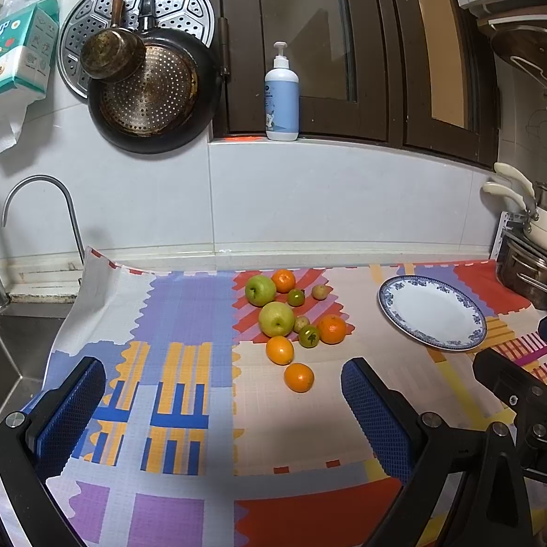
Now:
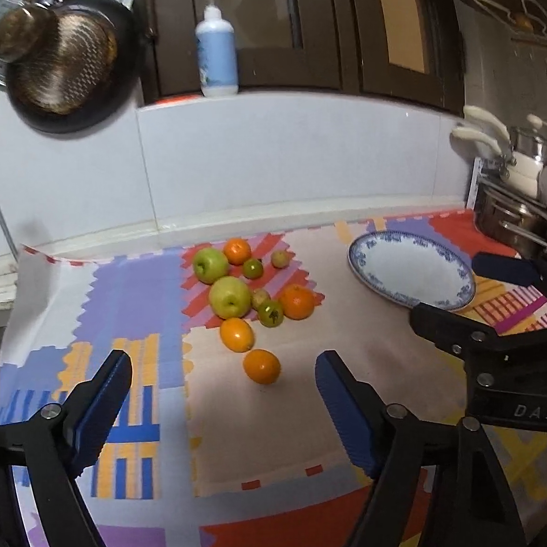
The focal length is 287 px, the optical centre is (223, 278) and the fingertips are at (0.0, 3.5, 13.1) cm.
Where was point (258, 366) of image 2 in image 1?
[297, 376]
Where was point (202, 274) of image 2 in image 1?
[253, 297]
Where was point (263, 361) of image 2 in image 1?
[301, 372]
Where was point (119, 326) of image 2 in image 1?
[176, 332]
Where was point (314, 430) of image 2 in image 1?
[337, 432]
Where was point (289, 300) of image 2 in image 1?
[325, 327]
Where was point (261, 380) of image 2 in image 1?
[297, 388]
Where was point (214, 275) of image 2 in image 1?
[264, 299]
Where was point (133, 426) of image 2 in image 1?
[184, 415]
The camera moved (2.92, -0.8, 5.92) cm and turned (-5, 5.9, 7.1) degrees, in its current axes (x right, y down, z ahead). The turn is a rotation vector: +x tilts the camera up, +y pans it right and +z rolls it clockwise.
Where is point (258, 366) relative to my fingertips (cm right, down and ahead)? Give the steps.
In image 1: (297, 376)
Lens distortion: too large to triangulate
Depth by eye ≈ 24.8 cm
Right of the camera ≈ 3.1 cm
Down from the camera ≈ 7.9 cm
Offset = (right, down, depth) - fingertips = (3.1, 7.9, 24.8) - (0.0, 3.5, 13.1) = (3.1, 4.4, 11.7) cm
Between the fingers? no
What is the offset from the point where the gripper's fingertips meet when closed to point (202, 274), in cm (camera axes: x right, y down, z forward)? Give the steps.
In image 1: (253, 297)
Lens distortion: small
Without the rotation = (253, 297) rotated by (5, -5.9, -7.1) degrees = (224, 270)
Shift in x = 224 - 202 = 22 px
Pixels from centre = 224 - 223 = 1 px
Depth = (focal length · move right - pixels from centre · move ahead) / shift = (287 · 2.92 - 1 · 5.92) / 22 = (838.04 - 5.92) / 22 = 832.12 / 22 = 37.8 cm
Right of the camera = (x - centre x) · depth / focal length = (202 - 223) · 37.8 / 287 = -2.8 cm
Down from the camera = (y - centre y) · depth / focal length = (274 - 278) · 37.8 / 287 = -0.5 cm
Offset = (right, down, depth) - fingertips = (-2.8, -0.5, 37.8) - (0.0, 3.5, 13.1) = (-2.8, -4.0, 24.7) cm
Between the fingers? no
